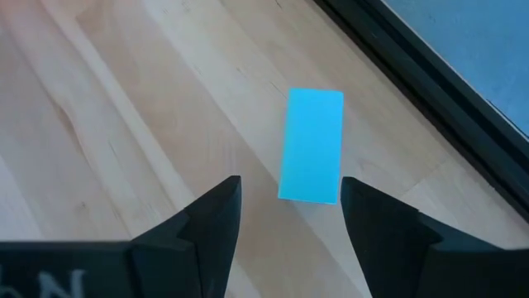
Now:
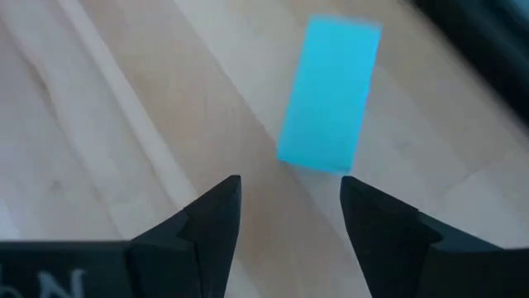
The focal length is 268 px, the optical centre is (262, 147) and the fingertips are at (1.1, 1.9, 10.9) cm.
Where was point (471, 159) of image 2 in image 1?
[415, 171]
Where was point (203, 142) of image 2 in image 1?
[211, 175]
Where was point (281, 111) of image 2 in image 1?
[275, 150]
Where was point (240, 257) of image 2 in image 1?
[241, 263]
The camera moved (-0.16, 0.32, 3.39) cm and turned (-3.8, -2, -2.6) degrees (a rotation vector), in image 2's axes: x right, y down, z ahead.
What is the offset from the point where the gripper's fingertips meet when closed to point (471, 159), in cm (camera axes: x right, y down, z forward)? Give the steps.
In image 1: (415, 171)
Lens distortion: small
Without the rotation = (415, 171) rotated by (3.8, 2, 2.6) degrees = (426, 161)
Shift in x = 426 - 471 = -45 px
Pixels from centre = 426 - 262 = 164 px
Depth = (focal length * move right - pixels from centre * move ahead) / shift = (268 * (-0.16) - 164 * 3.39) / (-45) = (-42.88 - 555.96) / (-45) = -598.84 / (-45) = 13.3 cm
Right of the camera = (x - centre x) * depth / focal length = (471 - 262) * 13.3 / 268 = 10.4 cm
Down from the camera = (y - centre y) * depth / focal length = (159 - 147) * 13.3 / 268 = 0.6 cm
From the fingertips = (right, down, depth) - fingertips = (10.4, 0.6, 13.3) - (1.1, 1.9, 10.9) = (9.3, -1.3, 2.4) cm
If I closed now, would that point be between the fingertips? no
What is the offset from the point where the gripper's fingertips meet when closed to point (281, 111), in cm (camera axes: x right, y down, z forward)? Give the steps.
In image 1: (275, 150)
Lens distortion: too large to triangulate
Depth by eye: about 13.8 cm
Right of the camera = (x - centre x) * depth / focal length = (281 - 262) * 13.8 / 268 = 1.0 cm
Down from the camera = (y - centre y) * depth / focal length = (111 - 147) * 13.8 / 268 = -1.9 cm
From the fingertips = (right, down, depth) - fingertips = (1.0, -1.9, 13.8) - (1.1, 1.9, 10.9) = (-0.1, -3.8, 2.9) cm
If I closed now, would that point be between the fingertips? no
